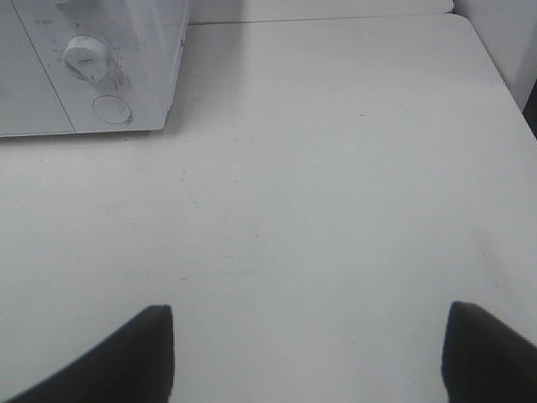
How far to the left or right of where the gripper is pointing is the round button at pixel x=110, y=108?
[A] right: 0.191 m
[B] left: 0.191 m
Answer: B
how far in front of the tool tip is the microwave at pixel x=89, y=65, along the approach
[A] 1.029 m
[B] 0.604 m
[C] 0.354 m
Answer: C
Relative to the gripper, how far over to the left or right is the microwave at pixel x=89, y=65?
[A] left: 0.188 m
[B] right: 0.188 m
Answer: A
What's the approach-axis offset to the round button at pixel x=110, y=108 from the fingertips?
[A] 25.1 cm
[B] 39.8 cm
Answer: B
